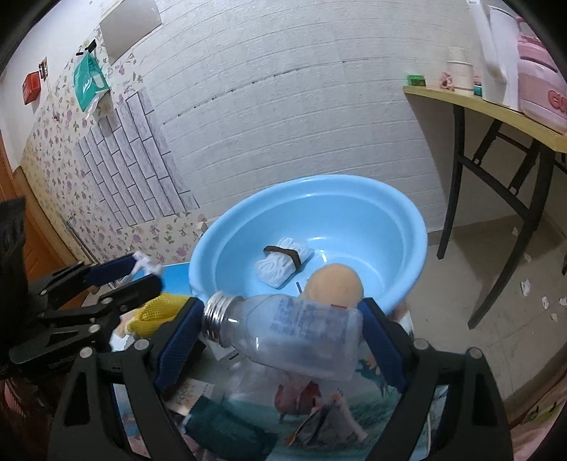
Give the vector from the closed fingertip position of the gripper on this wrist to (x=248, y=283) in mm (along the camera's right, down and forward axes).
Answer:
(-46, 24, 161)

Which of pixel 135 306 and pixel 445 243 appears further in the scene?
pixel 445 243

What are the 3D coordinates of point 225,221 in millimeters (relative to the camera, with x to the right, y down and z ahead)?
(-77, -24, 292)

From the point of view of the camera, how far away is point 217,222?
28.6 cm

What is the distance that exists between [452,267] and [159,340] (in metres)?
1.092

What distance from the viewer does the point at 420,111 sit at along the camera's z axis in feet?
1.799

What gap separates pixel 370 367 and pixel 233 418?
14.0cm

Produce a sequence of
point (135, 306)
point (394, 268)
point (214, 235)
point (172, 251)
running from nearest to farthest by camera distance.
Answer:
point (135, 306)
point (394, 268)
point (214, 235)
point (172, 251)

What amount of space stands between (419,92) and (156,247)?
1385mm

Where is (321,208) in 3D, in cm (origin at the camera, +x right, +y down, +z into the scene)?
(6.0, -4.6, 31.7)

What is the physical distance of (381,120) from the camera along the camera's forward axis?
60.2 centimetres

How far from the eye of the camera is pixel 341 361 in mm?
84

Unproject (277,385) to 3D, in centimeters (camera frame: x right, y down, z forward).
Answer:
(-0.4, 14.7, 18.3)

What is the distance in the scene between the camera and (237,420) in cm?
14.6

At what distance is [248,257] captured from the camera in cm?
30.6

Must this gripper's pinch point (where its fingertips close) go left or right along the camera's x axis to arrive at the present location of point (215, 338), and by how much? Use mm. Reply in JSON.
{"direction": "left", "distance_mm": 34}

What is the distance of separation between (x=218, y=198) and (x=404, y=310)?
0.809m

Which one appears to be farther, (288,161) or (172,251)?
(172,251)

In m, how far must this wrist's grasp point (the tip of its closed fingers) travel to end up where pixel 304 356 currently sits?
0.047

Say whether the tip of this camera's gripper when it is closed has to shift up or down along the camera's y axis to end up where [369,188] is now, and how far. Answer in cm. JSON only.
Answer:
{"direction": "up", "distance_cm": 10.3}

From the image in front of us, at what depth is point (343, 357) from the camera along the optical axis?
0.278ft

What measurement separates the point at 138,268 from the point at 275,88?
2.171 feet

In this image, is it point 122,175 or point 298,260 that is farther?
point 122,175

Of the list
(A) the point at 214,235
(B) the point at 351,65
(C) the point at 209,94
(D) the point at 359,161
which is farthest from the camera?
(D) the point at 359,161

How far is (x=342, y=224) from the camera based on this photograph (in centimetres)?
30.5

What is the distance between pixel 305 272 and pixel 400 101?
2.221 ft

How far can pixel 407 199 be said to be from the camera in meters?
0.205
